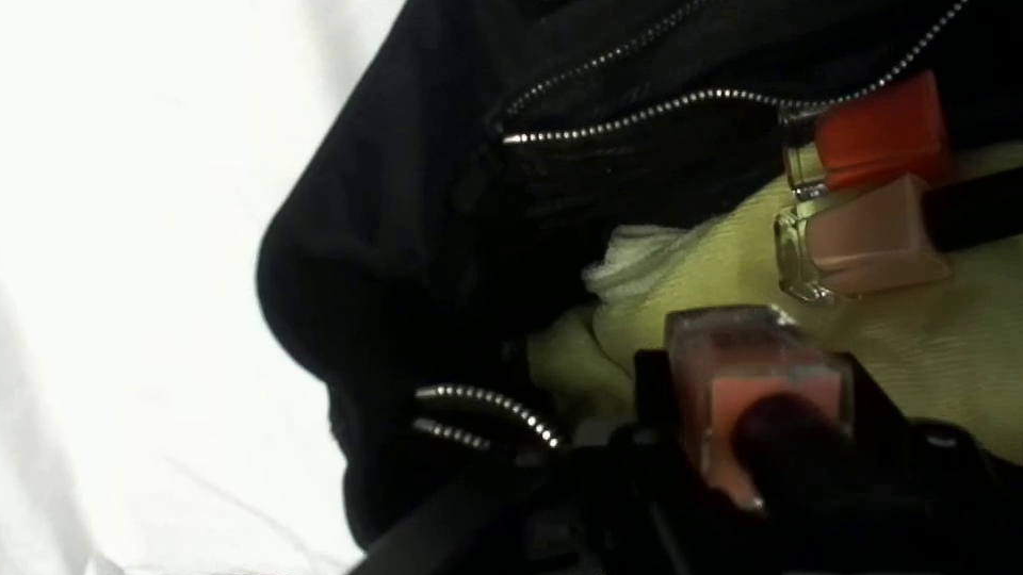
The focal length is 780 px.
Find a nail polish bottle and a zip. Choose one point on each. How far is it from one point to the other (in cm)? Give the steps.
Nail polish bottle: at (863, 247), depth: about 21.6 cm
Zip: at (702, 95), depth: about 18.8 cm
Gap in the image plane: about 5.9 cm
Depth gap = 21.6 - 18.8 = 2.8 cm
Distance = sqrt(gap in the image plane^2 + depth gap^2) = sqrt(5.9^2 + 2.8^2) = 6.5 cm
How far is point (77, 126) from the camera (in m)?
0.35
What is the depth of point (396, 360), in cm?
16.5
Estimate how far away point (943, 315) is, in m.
0.22
